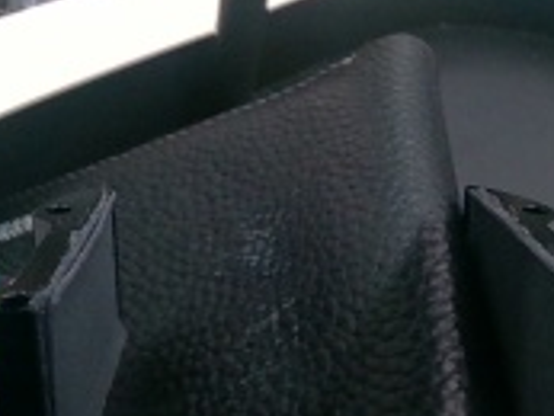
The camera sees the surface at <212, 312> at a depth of 11 cm.
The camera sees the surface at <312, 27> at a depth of 21 cm.
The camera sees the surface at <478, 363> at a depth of 9 cm.
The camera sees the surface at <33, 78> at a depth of 23 cm.
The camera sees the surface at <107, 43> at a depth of 25 cm.
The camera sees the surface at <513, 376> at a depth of 9 cm.
